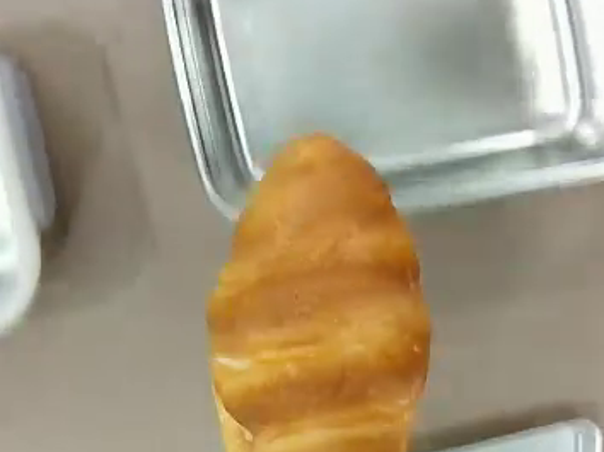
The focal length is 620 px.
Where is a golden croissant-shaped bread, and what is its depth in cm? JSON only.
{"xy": [319, 328], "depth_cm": 11.5}
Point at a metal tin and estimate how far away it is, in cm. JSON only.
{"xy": [447, 26], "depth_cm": 25.6}
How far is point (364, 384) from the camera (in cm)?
11.4
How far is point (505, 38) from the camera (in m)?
0.257
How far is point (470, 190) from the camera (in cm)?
22.9
